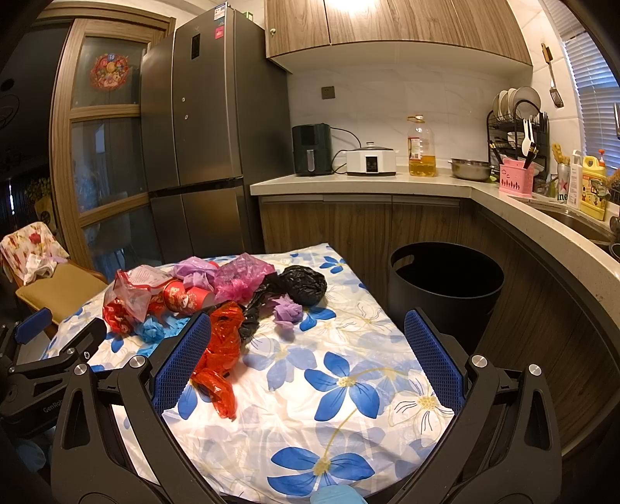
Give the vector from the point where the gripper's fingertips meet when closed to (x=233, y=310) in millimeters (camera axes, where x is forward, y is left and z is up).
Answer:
(132, 87, -39)

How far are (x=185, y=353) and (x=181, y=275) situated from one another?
363 mm

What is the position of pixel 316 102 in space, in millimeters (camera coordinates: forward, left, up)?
(1330, -61, 939)

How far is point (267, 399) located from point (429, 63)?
1696 millimetres

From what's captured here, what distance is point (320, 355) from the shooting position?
0.300 meters

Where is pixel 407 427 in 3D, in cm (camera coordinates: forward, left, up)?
(18.3, -11.0, -19.7)

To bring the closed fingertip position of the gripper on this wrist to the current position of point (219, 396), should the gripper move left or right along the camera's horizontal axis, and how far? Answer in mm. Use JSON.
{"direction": "left", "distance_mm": 104}

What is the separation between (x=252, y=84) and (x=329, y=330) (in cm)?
116.5

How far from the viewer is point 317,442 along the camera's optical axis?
0.607ft

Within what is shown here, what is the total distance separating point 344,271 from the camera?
1.849 ft

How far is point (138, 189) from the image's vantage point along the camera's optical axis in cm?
119.3

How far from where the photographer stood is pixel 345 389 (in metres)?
0.243

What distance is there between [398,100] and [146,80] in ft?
5.082

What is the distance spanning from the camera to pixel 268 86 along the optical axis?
1098 millimetres

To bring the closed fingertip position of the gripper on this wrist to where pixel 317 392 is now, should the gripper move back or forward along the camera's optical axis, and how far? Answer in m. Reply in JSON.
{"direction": "forward", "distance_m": 0.116}

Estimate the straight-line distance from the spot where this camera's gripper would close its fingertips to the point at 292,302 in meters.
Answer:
0.256

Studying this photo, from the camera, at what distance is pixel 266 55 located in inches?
38.86

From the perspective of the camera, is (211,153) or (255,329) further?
(211,153)

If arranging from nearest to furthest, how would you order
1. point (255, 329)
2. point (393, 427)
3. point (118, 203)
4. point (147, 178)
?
1. point (393, 427)
2. point (255, 329)
3. point (118, 203)
4. point (147, 178)

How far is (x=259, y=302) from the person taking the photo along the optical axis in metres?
0.382

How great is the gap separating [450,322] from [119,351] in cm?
52.2

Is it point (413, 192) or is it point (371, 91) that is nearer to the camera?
point (413, 192)

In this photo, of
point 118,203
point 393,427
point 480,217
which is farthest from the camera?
point 118,203

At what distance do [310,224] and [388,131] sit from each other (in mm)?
797

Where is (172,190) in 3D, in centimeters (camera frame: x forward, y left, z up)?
(110.3, 72.7, 30.1)

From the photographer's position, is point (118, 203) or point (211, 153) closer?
point (211, 153)

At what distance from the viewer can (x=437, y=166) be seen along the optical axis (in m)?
1.242
